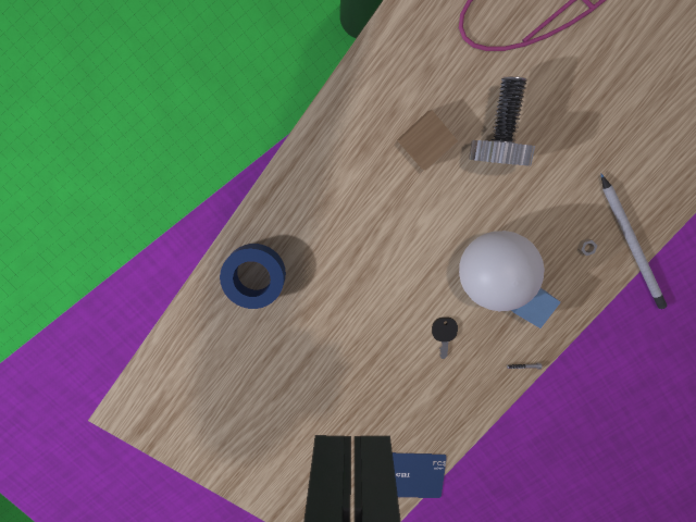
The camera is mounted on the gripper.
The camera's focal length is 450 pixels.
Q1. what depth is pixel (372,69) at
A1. 14.3 inches

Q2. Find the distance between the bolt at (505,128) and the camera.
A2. 13.7 inches

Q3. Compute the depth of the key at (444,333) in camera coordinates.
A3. 16.6 inches

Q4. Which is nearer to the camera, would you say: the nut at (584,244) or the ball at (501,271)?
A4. the ball

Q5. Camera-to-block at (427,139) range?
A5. 14.2 inches

